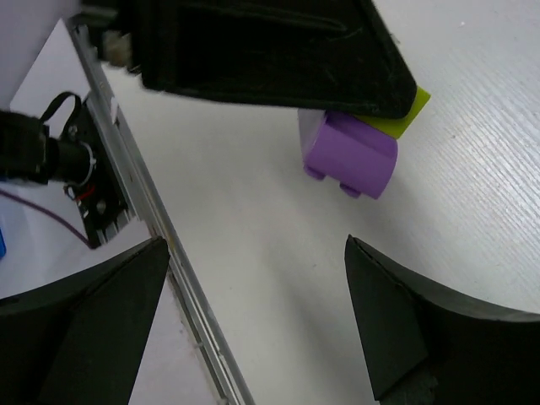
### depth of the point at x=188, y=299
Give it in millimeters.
roughly 393 millimeters

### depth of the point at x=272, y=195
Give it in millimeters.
roughly 340 millimeters

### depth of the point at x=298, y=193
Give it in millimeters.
roughly 324 millimeters

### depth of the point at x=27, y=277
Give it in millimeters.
roughly 594 millimeters

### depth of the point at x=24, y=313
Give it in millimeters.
roughly 63 millimeters

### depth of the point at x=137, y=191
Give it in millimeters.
roughly 452 millimeters

